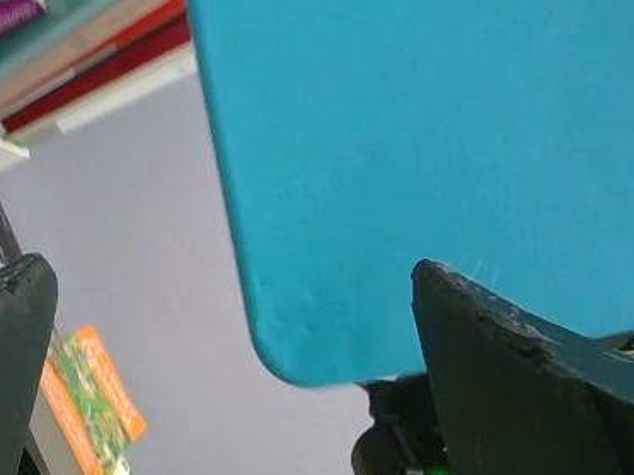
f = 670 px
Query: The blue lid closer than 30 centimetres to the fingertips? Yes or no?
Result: yes
